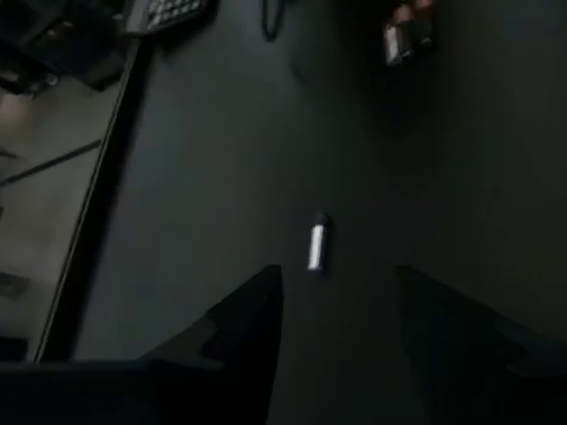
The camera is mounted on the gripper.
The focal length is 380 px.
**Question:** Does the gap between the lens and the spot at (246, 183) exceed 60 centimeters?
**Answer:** no

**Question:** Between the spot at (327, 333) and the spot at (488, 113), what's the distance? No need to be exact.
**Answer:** approximately 18 centimeters

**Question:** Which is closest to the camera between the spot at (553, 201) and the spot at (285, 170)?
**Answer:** the spot at (553, 201)

